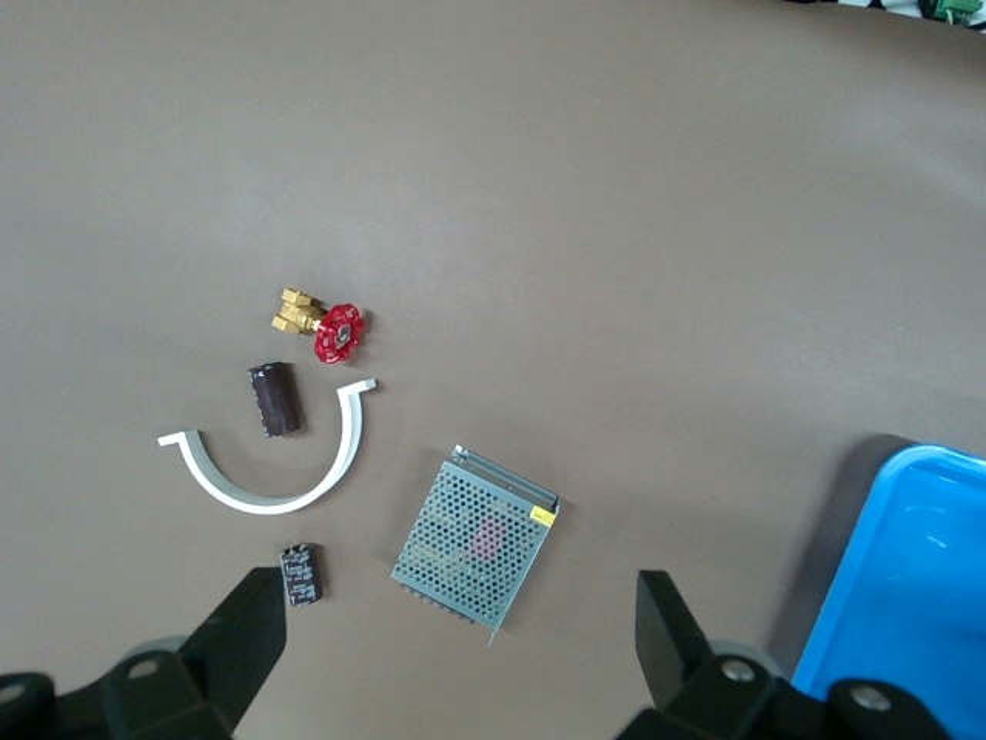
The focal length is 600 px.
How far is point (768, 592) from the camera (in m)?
0.493
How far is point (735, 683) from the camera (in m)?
0.101
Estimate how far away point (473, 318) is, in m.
0.503
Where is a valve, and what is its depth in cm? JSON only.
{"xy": [319, 324], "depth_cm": 47.0}
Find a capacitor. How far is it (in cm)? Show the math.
Position in the image: (278, 398)
Opposite edges: (268, 362), (286, 434)
Apparent size = sqrt((286 - 268)**2 + (434 - 362)**2) = 74 px
True size ~ 6.2 cm
Depth = focal length * true size / apparent size = 600 * 6.2 / 74 = 50.3 cm
